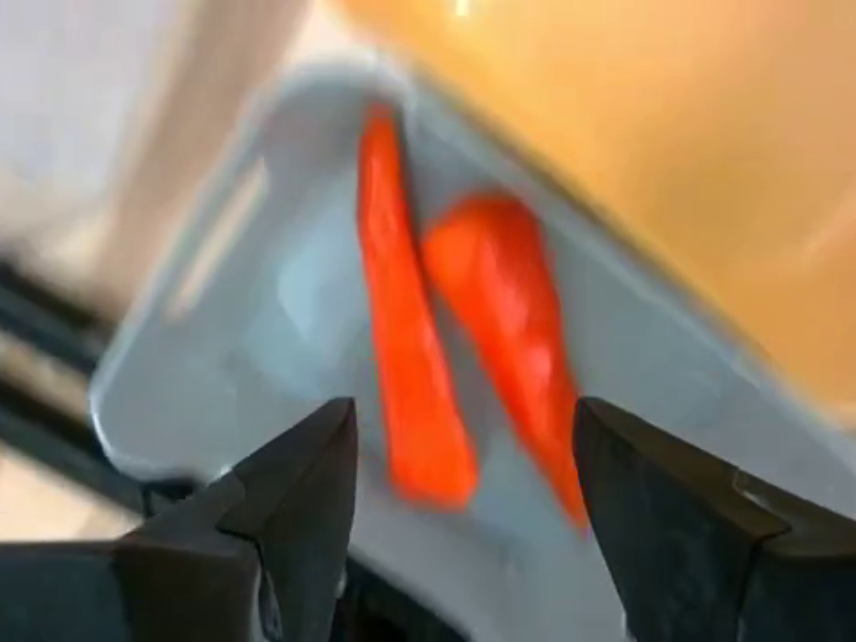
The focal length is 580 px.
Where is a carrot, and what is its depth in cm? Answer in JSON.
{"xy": [432, 448], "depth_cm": 22.1}
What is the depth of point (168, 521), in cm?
6.3
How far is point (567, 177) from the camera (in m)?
0.206
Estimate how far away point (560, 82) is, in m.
0.200
